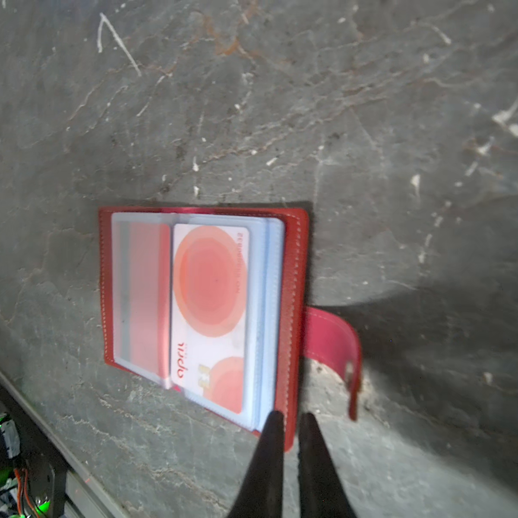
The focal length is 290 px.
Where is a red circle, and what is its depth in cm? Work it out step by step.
Position in the image: (210, 265)
Endpoints: (210, 225), (210, 336)
Size in pixels = 336 - 225 = 111 px
Physical size ≈ 5.4 cm
Distance from the camera = focal length × physical size / size in pixels = 290 × 5.4 / 111 = 14.1 cm
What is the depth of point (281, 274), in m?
0.132
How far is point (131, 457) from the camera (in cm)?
21.1
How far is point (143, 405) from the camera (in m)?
0.202
